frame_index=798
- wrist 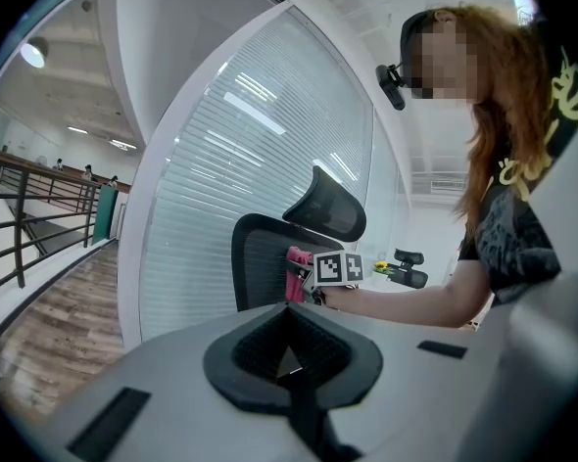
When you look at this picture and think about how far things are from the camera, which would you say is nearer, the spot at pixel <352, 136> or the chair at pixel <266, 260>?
the chair at pixel <266, 260>

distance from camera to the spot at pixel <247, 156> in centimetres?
41.8 cm

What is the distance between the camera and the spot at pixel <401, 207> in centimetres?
223.8 cm

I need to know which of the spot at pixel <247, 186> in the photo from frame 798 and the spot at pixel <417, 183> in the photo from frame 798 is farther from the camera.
the spot at pixel <417, 183> in the photo from frame 798

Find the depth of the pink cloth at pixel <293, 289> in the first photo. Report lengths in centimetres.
38.0 cm

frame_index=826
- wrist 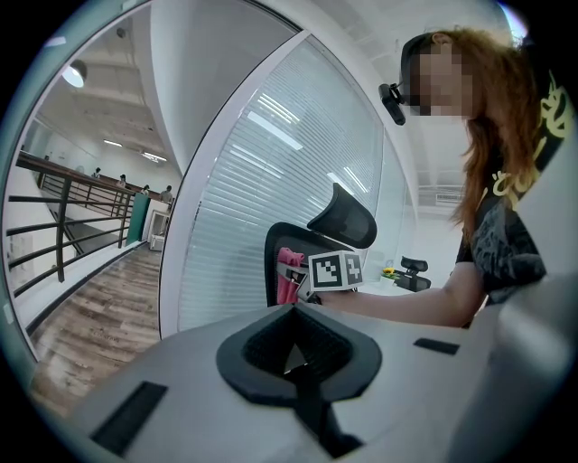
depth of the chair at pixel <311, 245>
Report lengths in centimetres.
48.8 cm

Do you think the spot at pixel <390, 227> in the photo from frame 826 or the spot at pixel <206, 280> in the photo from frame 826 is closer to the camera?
the spot at pixel <206, 280> in the photo from frame 826

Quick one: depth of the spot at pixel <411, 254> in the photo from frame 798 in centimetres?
132.2 cm

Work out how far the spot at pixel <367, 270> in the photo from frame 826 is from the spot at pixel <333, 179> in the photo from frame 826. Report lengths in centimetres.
80.5 cm

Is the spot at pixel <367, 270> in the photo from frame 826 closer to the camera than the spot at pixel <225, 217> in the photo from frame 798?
nope

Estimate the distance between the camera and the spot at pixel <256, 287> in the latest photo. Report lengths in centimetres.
45.7 cm

